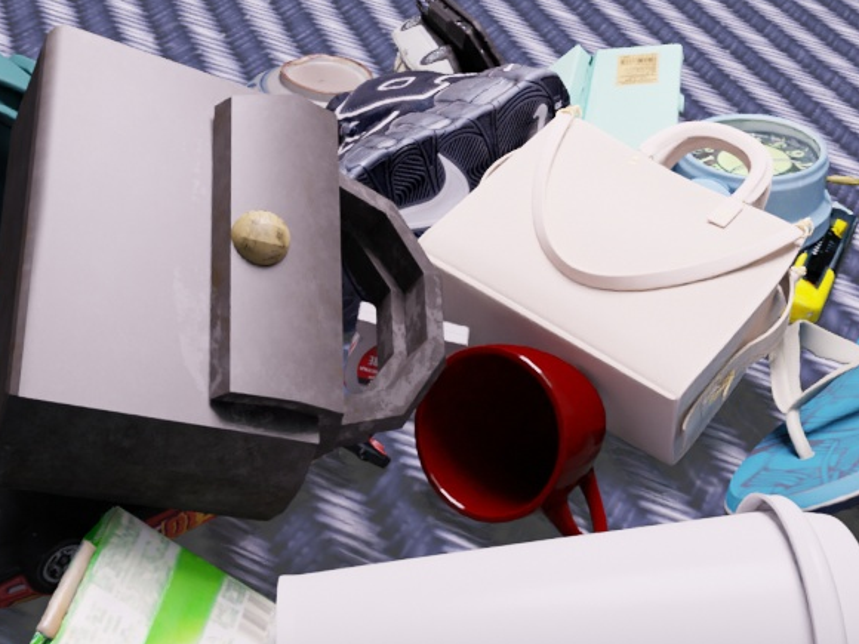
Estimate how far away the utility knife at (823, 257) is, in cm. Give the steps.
Edges: (842, 206), (795, 321)
Actual span across the view ≈ 8.5 cm
Apparent span = sqrt((842 - 795)^2 + (321 - 206)^2) = 124 px
Focal length ≈ 1360 px
Distance from the camera = focal length * actual span / apparent span = 1360 * 8.5 / 124 = 93.2 cm
